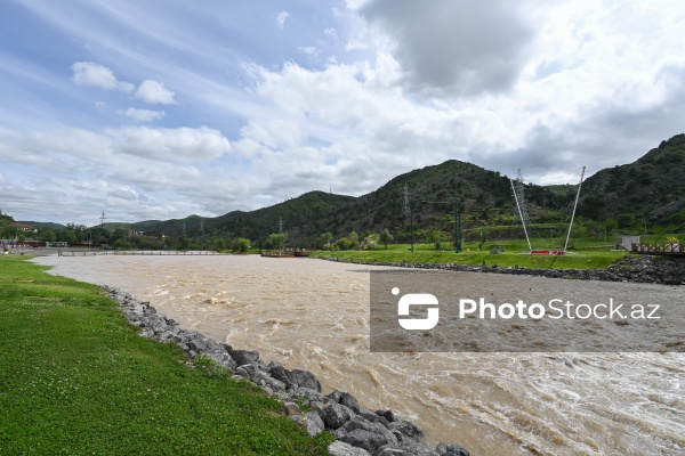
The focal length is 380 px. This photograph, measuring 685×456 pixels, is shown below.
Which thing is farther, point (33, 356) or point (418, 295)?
point (418, 295)

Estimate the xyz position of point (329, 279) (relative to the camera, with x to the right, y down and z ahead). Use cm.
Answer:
(-158, 626, 4572)

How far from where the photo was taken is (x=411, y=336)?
17797 millimetres

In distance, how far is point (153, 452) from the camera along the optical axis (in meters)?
5.85

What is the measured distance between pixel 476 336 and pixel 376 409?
945cm

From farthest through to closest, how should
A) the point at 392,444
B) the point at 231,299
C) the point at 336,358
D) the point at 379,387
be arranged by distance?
1. the point at 231,299
2. the point at 336,358
3. the point at 379,387
4. the point at 392,444

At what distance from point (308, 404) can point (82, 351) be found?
20.9 ft

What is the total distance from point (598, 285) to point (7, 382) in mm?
43499

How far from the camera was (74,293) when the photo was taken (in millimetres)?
22344

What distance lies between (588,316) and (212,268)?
191 ft

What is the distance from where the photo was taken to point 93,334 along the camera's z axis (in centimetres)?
1200

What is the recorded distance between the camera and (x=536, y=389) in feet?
37.3

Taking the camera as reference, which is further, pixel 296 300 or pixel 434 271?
pixel 434 271

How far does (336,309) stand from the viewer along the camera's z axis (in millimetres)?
24750

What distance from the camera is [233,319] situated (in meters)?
21.2

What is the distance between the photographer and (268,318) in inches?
845

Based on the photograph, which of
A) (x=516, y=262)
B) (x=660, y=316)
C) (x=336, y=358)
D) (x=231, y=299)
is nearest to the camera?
(x=336, y=358)

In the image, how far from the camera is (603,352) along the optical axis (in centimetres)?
1510

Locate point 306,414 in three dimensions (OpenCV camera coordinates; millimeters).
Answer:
(-757, 3931, 7984)

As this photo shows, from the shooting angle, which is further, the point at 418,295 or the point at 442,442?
the point at 418,295

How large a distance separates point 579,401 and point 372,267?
62.2 meters

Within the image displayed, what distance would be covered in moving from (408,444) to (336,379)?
507cm

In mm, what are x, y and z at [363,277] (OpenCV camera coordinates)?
(2766, 6505, 49656)
